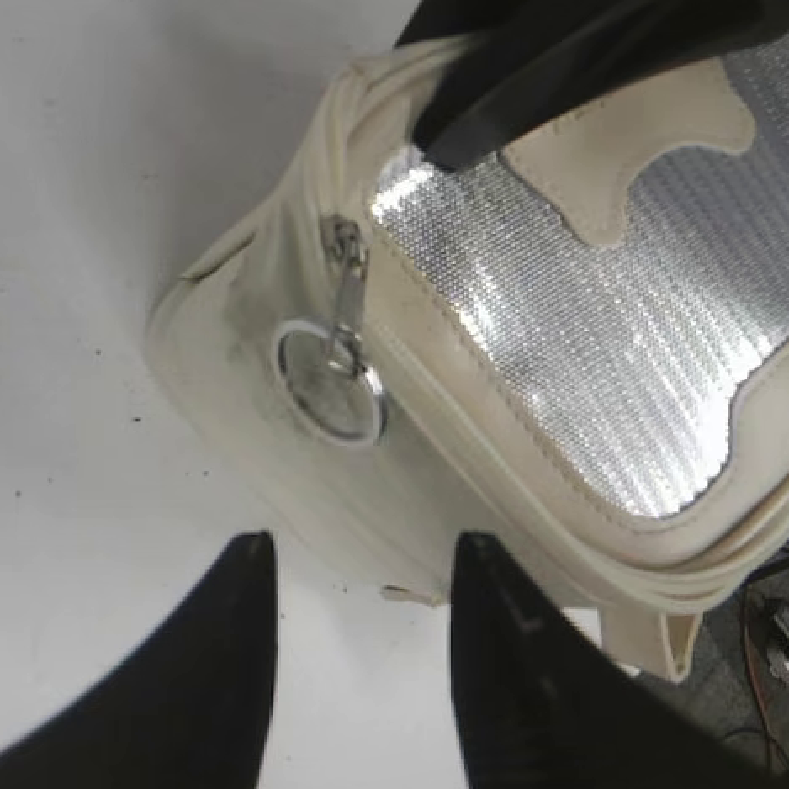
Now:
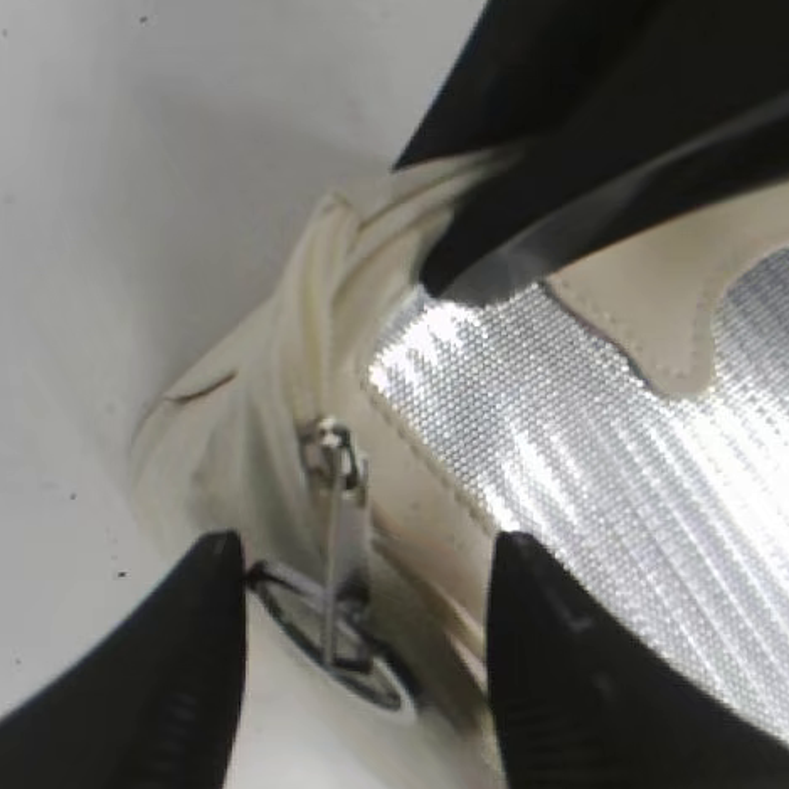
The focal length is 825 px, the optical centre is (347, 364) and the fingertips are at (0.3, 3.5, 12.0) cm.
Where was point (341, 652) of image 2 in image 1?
[335, 364]
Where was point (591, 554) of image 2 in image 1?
[530, 352]
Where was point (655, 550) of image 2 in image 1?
[576, 355]
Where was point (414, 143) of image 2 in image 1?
[409, 35]
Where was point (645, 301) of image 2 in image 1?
[575, 174]
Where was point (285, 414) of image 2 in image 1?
[313, 210]
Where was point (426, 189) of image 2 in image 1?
[417, 61]
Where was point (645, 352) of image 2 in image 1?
[574, 212]
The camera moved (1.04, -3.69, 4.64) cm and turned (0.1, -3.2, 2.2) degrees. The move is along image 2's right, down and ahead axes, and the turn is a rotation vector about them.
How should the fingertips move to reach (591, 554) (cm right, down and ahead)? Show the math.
Same point in image 1: (530, 352)
Lens distortion: small
Corrected for the turn = (530, 352) rotated by (-0.1, 3.2, -2.2) degrees = (578, 345)
Shift in y = 345 - 554 = -209 px
Pixels from centre = 345 - 364 = -19 px
Depth = (focal length * move down - pixels from centre * move ahead) / shift = (825 * (-3.69) - (-19) * 4.64) / (-209) = (-3044.25 - (-88.16)) / (-209) = -2956.09 / (-209) = 14.1 cm
Right of the camera = (x - centre x) * depth / focal length = (591 - 347) * 14.1 / 825 = 4.2 cm
Down from the camera = (y - centre y) * depth / focal length = (554 - 364) * 14.1 / 825 = 3.2 cm
Offset = (right, down, depth) - fingertips = (4.2, 3.2, 14.1) - (0.3, 3.5, 12.0) = (3.9, -0.3, 2.1) cm
Would closing now pinch that exact spot? no
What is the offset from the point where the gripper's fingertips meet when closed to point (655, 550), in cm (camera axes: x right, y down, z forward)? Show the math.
Same point in image 1: (576, 355)
Lens distortion: small
Corrected for the turn = (576, 355) rotated by (-0.1, 3.2, -2.2) degrees = (626, 346)
Shift in y = 346 - 550 = -204 px
Pixels from centre = 346 - 364 = -18 px
Depth = (focal length * move down - pixels from centre * move ahead) / shift = (825 * (-3.69) - (-18) * 4.64) / (-204) = (-3044.25 - (-83.52)) / (-204) = -2960.73 / (-204) = 14.5 cm
Right of the camera = (x - centre x) * depth / focal length = (655 - 347) * 14.5 / 825 = 5.4 cm
Down from the camera = (y - centre y) * depth / focal length = (550 - 364) * 14.5 / 825 = 3.3 cm
Offset = (right, down, depth) - fingertips = (5.4, 3.3, 14.5) - (0.3, 3.5, 12.0) = (5.1, -0.2, 2.5) cm
Would closing now pinch that exact spot? no
